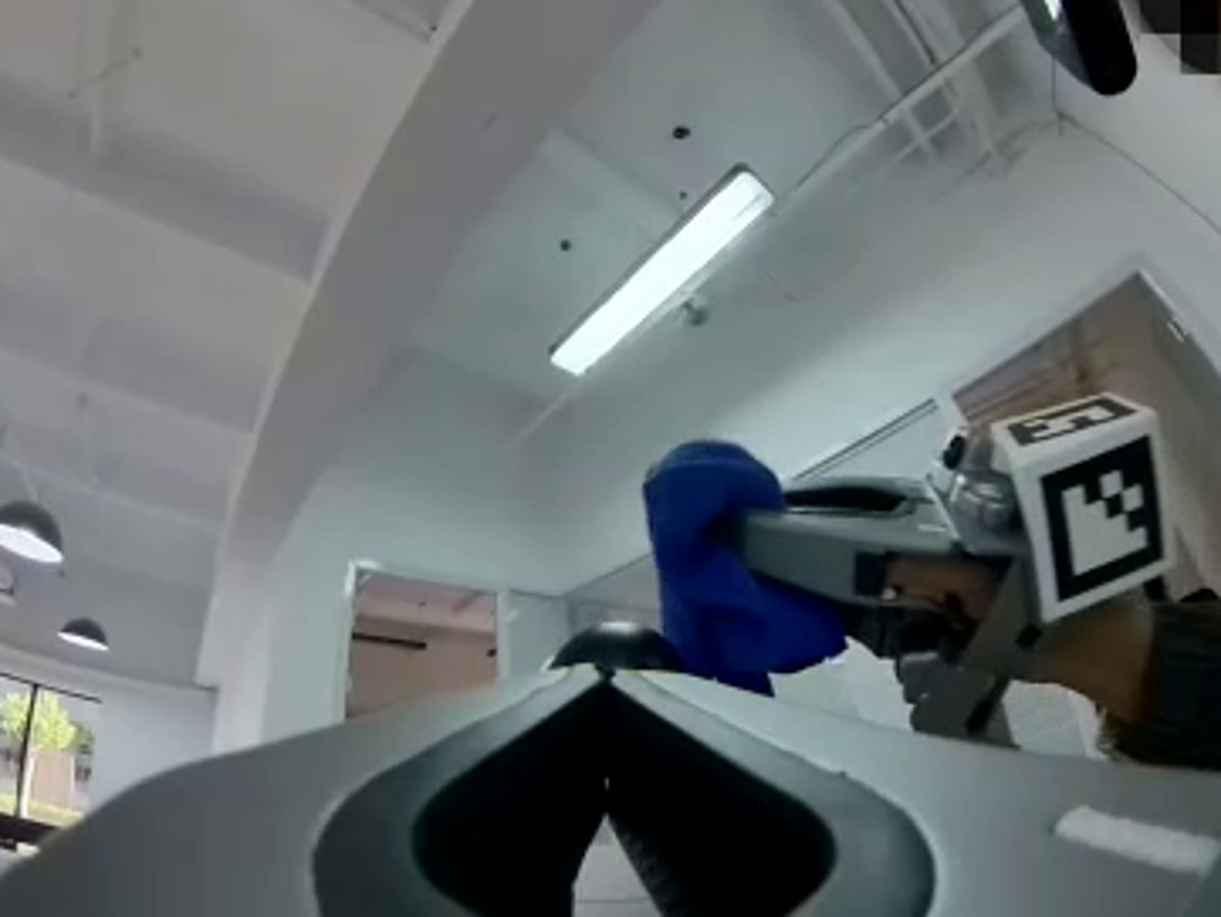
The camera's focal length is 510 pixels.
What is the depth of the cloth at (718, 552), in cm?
23.8
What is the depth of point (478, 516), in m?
3.216
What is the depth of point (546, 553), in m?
3.394
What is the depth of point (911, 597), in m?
0.188
